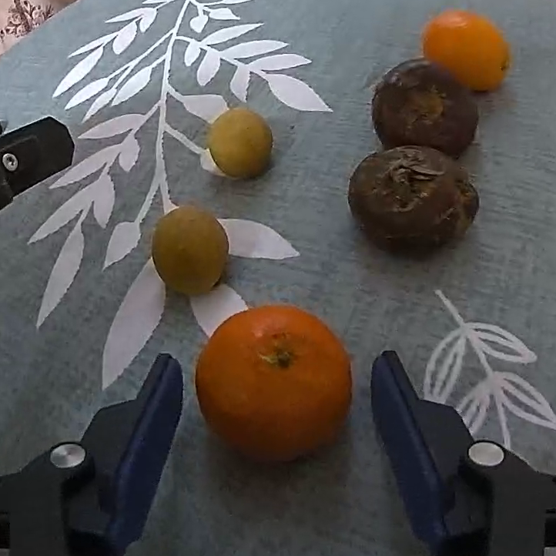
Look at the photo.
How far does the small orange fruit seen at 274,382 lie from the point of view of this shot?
The camera is separated from the small orange fruit seen at 274,382 by 0.101 m.
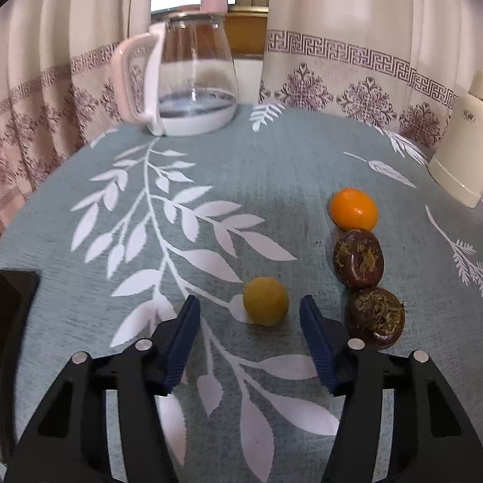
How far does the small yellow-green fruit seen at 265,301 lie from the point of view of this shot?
The camera is separated from the small yellow-green fruit seen at 265,301 by 0.119 m.
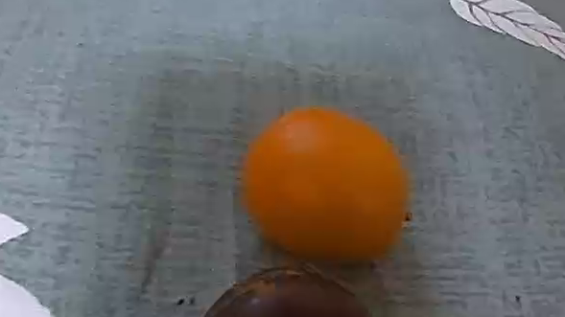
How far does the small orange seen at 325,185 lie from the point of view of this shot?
The camera is separated from the small orange seen at 325,185 by 0.133 m.
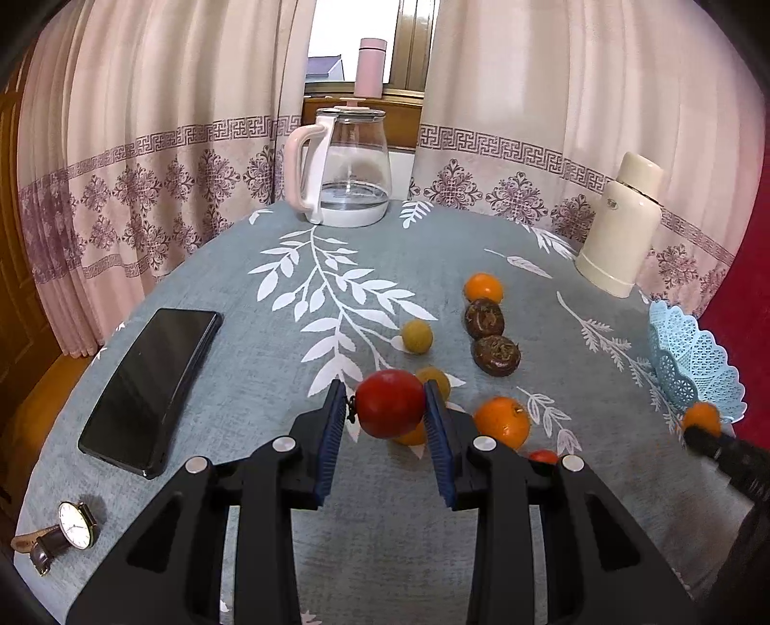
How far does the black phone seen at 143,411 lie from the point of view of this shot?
The camera is separated from the black phone seen at 143,411 by 0.148 m.
